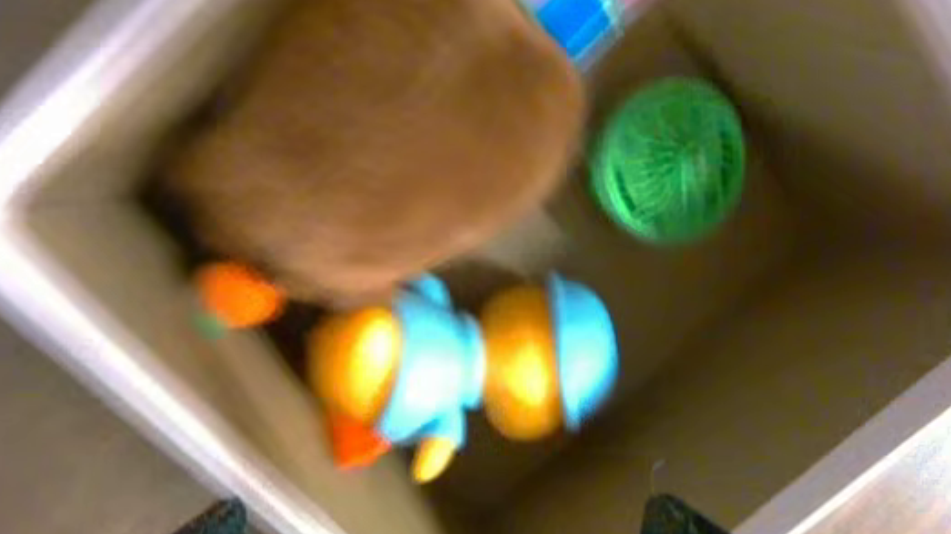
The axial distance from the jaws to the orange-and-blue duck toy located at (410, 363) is 0.088 m.
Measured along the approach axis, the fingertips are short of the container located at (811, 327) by 0.109 m.
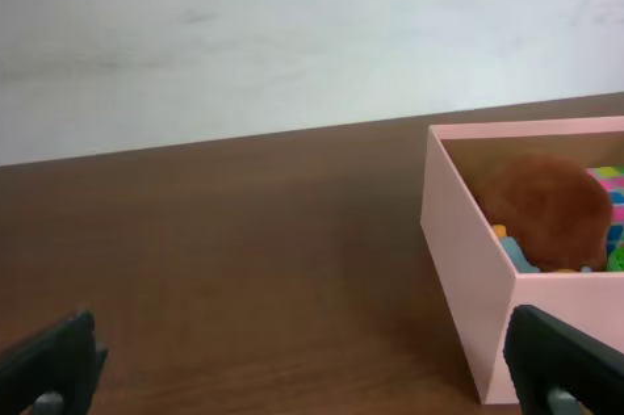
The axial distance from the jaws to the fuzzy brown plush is 0.216 m.
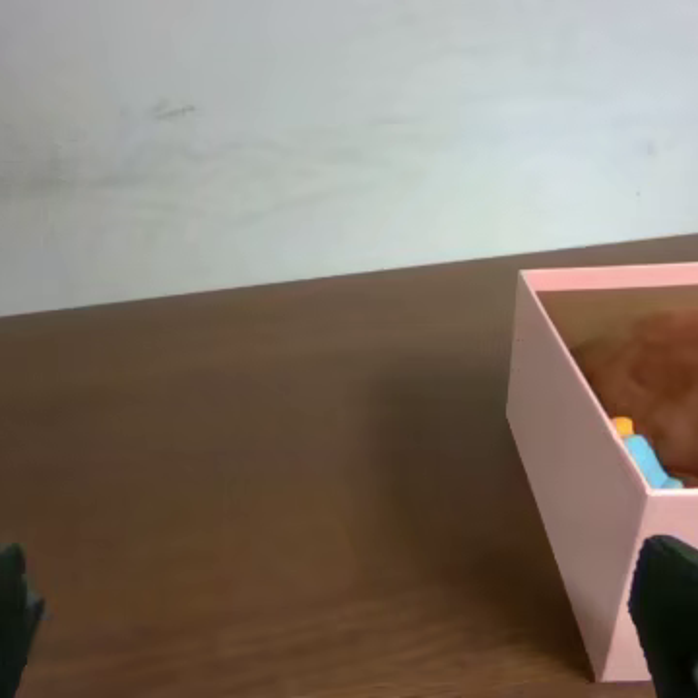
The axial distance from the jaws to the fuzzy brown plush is 0.213 m.
